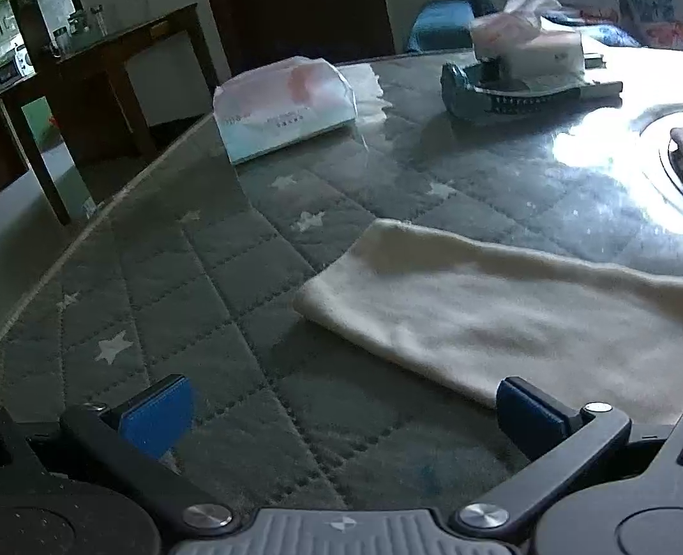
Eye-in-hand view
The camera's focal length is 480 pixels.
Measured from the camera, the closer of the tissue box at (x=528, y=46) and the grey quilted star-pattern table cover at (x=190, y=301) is the grey quilted star-pattern table cover.
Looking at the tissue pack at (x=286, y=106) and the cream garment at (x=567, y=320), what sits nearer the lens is the cream garment.
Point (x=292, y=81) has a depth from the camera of 15.2 in.
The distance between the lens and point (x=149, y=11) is 83.1 in.
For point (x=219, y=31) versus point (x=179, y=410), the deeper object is point (x=219, y=31).
